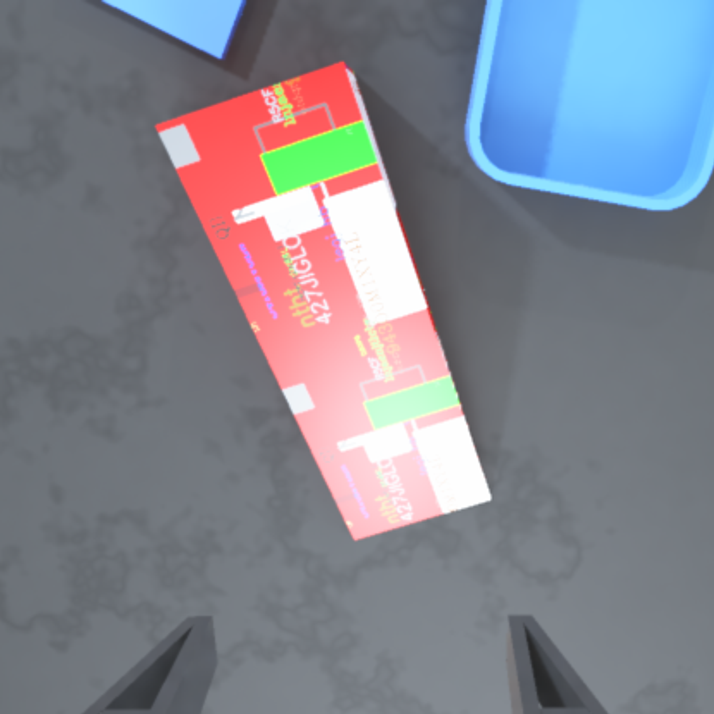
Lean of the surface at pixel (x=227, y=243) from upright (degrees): 74
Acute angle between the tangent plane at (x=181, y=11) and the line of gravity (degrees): 90
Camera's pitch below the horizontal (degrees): 75
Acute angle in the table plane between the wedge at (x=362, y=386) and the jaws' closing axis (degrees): 73
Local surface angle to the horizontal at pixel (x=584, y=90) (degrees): 0
